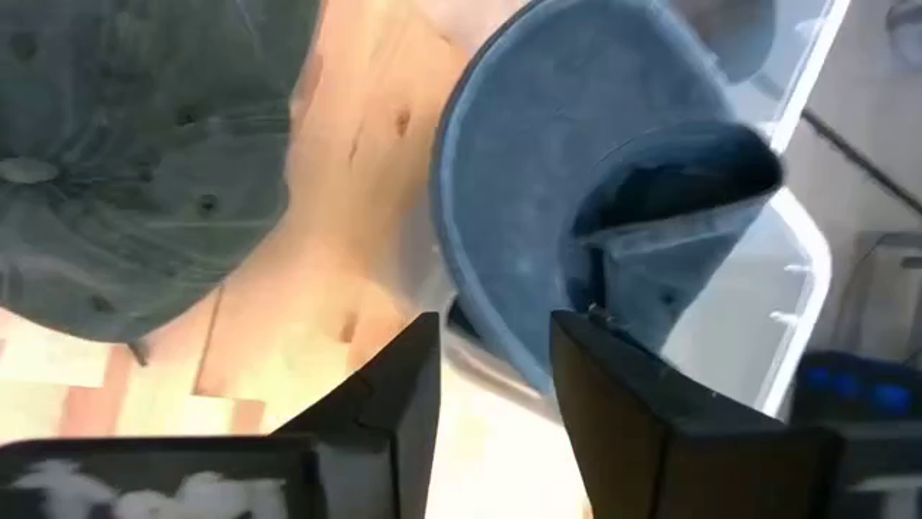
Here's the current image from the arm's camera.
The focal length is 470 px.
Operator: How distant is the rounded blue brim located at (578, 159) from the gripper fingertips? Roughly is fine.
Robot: Approximately 0.11 m.
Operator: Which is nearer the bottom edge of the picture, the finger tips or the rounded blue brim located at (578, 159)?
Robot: The finger tips.
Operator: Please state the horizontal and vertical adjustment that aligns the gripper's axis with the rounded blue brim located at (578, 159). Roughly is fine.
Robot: 0.04 m to the right / 0.03 m up.
